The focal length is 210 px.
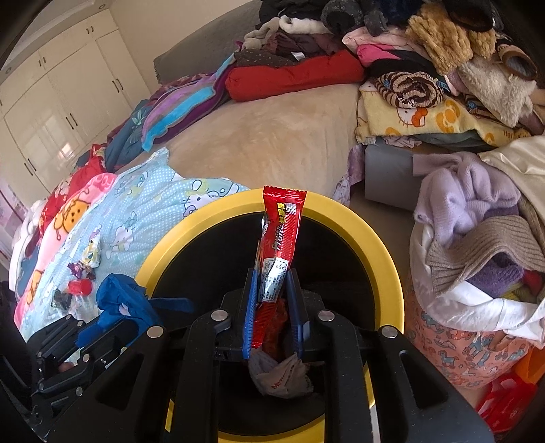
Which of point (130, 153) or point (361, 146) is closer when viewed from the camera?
point (361, 146)

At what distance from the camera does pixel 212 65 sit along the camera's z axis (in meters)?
1.251

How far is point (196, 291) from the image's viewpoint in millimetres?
257

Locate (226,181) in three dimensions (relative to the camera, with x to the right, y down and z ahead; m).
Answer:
(-0.075, -0.071, 0.344)

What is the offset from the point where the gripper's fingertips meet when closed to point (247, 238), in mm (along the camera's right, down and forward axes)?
(-31, -18, 133)

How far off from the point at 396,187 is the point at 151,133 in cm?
88.8

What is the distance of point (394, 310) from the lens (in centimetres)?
11.7

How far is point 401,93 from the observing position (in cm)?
41.2

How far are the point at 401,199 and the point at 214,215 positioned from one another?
2.067ft

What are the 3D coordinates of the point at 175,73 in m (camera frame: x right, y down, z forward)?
(-0.915, -1.453, 1.470)

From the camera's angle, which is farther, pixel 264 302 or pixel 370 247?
pixel 370 247

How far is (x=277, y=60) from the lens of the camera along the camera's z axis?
1.927 ft

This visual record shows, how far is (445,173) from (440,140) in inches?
9.92

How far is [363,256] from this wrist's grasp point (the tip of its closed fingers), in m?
0.082

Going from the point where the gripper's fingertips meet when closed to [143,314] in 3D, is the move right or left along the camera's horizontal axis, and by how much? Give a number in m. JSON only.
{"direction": "left", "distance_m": 0.081}

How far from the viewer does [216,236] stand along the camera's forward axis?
25.4 centimetres

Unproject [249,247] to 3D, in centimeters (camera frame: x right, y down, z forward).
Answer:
(-2.8, 3.1, 26.9)

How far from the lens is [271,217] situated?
0.441 feet

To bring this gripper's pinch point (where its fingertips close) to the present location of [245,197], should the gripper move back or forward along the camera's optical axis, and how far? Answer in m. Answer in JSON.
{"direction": "forward", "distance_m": 0.113}

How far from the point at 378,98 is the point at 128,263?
2.457 feet

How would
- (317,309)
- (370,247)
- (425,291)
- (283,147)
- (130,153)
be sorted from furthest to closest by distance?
(130,153) → (283,147) → (425,291) → (370,247) → (317,309)

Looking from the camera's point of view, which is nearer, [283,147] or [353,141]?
[283,147]

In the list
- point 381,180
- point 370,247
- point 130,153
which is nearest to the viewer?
point 370,247

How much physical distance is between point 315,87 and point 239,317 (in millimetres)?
707

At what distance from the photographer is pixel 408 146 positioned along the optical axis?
53.2cm

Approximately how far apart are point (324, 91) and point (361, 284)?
1.980 ft

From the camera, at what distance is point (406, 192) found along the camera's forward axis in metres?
0.573
